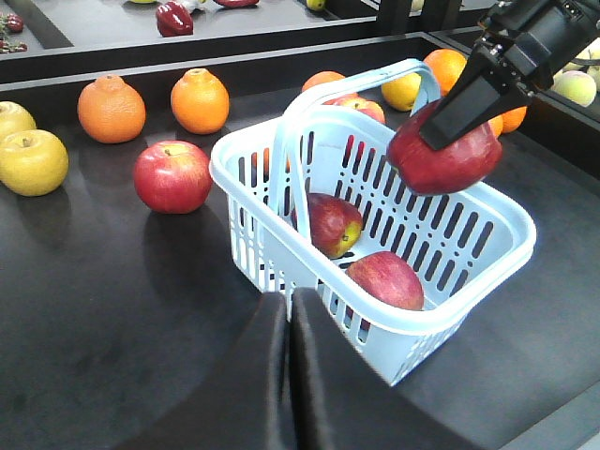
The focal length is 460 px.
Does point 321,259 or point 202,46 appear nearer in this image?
point 321,259

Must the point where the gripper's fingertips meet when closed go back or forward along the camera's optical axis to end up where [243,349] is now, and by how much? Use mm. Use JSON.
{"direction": "back", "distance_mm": 35}

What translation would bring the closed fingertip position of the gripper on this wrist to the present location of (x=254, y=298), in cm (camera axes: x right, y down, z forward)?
(-3.7, 6.6, 37.9)

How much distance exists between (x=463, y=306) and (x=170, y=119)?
0.59m

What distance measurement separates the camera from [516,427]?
41.3cm

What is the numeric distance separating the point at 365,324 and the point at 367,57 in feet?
2.32

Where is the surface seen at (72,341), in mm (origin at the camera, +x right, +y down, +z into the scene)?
(-204, 124, 442)

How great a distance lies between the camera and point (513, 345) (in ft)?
1.58

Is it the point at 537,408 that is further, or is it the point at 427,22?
the point at 427,22

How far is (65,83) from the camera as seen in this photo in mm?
693

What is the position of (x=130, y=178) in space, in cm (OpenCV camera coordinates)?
(-21.8, -4.4, 64.2)

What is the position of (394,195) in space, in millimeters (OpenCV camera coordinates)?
(118, -16, 514)

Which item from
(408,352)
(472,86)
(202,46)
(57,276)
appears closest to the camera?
(472,86)

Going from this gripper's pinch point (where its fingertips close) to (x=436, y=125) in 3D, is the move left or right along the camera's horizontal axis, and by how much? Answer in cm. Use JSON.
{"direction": "right", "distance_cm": 10.7}

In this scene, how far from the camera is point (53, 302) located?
0.47 meters

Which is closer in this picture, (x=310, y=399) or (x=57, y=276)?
(x=310, y=399)

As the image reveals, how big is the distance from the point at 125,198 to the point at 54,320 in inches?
7.71

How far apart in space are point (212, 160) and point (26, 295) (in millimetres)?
242

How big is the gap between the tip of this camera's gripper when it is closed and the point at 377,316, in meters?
0.21

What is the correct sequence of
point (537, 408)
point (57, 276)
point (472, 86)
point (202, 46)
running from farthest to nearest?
point (202, 46) → point (57, 276) → point (537, 408) → point (472, 86)

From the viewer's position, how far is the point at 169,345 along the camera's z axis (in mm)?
448

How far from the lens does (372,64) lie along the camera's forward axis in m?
0.97

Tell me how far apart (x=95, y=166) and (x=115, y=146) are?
56 mm

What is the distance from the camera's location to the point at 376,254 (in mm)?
465

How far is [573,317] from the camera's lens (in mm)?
515

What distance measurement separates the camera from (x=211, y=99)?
70.0 cm

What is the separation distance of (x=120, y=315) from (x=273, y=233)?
197mm
